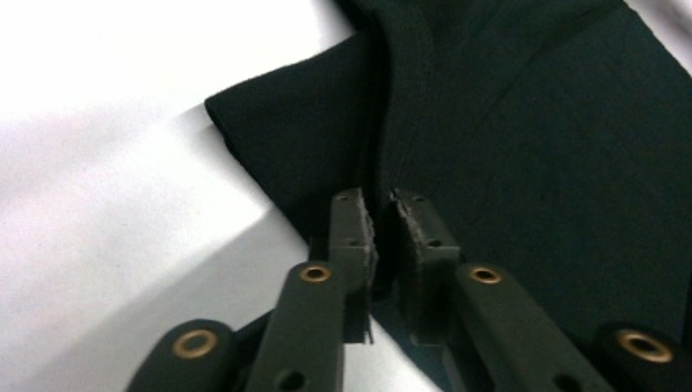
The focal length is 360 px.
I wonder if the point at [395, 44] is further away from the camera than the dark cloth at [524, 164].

Nope

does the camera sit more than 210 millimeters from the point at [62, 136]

Nope

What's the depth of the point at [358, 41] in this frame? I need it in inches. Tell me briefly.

From the lens, the point at [358, 41] is about 5.3 inches away.

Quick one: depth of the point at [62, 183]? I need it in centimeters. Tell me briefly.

The point at [62, 183] appears at a camera distance of 9.2 centimeters.

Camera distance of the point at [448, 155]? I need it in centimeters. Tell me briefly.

The distance from the camera to the point at [448, 155] is 14.1 centimeters.

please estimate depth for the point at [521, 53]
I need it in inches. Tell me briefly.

The distance from the camera to the point at [521, 53] is 7.9 inches.

